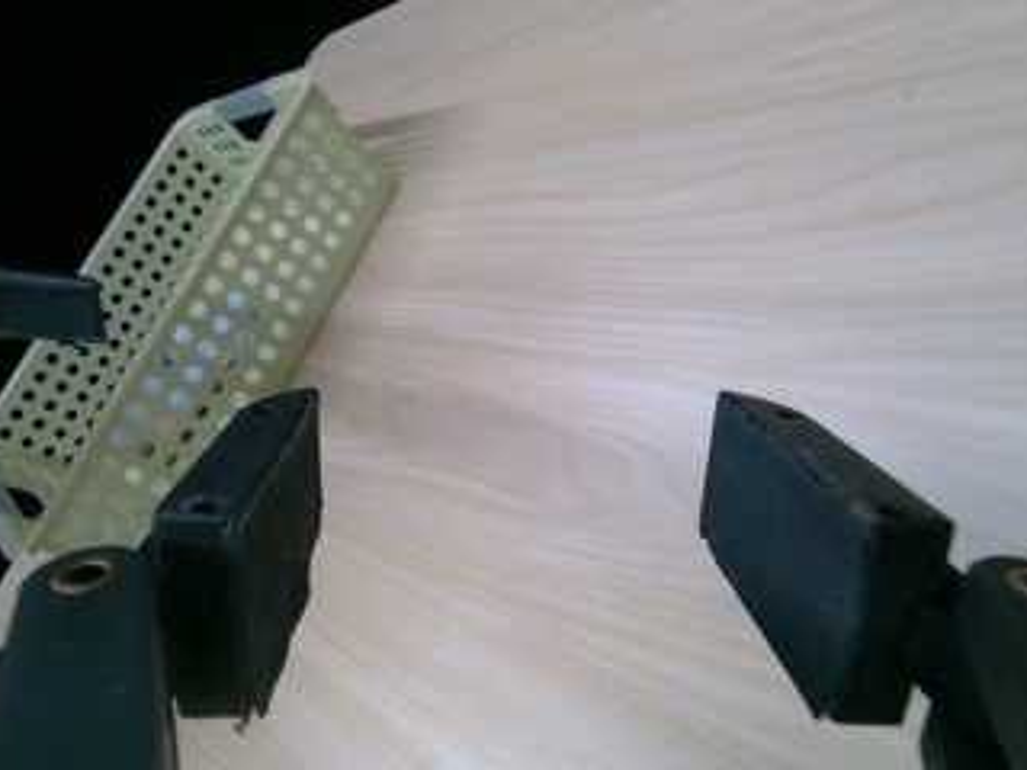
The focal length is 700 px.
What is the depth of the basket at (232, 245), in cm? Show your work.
Physical size ≈ 27.1 cm
Edges: (40, 550), (325, 104)
Size in pixels = sqrt((325 - 40)^2 + (550 - 104)^2) = 529 px
Depth = focal length * physical size / size in pixels = 700 * 27.1 / 529 = 35.9 cm
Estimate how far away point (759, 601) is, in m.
0.08
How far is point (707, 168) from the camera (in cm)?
27.2
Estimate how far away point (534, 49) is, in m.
0.40
